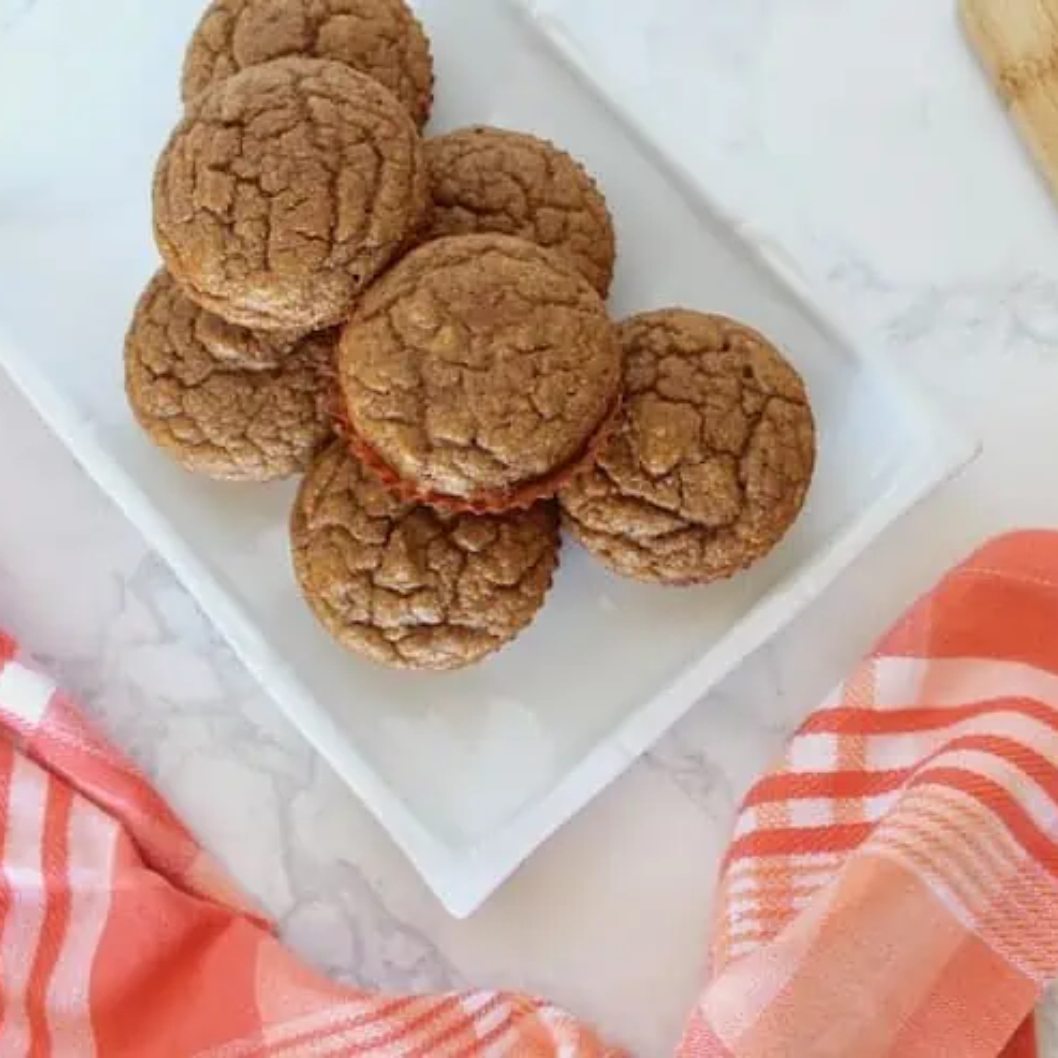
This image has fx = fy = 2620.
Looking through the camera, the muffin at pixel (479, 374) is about 0.645 m away.
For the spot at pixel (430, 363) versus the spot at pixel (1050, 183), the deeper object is the spot at pixel (1050, 183).
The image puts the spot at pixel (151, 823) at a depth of 0.741 m.
